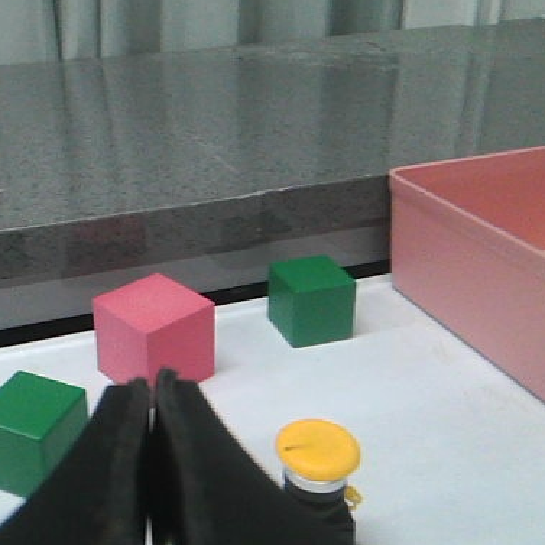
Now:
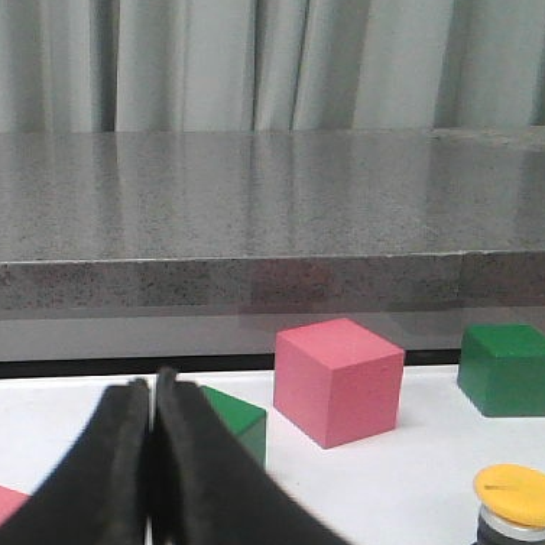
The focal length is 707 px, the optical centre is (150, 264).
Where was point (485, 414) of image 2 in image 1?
[292, 345]
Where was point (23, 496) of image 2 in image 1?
out of view
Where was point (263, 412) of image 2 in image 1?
[82, 392]
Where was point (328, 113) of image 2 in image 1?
[135, 36]
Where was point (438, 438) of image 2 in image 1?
[252, 378]
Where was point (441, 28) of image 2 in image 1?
out of view
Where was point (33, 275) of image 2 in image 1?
out of view
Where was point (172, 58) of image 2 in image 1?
out of view
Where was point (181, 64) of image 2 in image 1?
out of view
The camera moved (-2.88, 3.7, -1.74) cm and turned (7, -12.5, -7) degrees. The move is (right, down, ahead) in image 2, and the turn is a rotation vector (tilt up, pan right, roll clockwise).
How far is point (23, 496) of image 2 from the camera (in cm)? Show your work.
In image 1: out of view, so can't triangulate
Estimated depth ≈ 33.1 cm
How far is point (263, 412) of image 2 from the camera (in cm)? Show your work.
In image 1: (82, 392)
Lens distortion: small
Corrected for the turn = (82, 392) rotated by (-7, 12.5, 7) degrees = (216, 484)
Shift in y = 484 - 412 = 72 px
Pixels from centre = 484 - 264 = 220 px
Depth = (focal length × move down - pixels from centre × move ahead) / shift = (707 × 3.7 - 220 × (-1.74)) / 72 = (2615.9 - (-382.8)) / 72 = 2998.7 / 72 = 41.6 cm
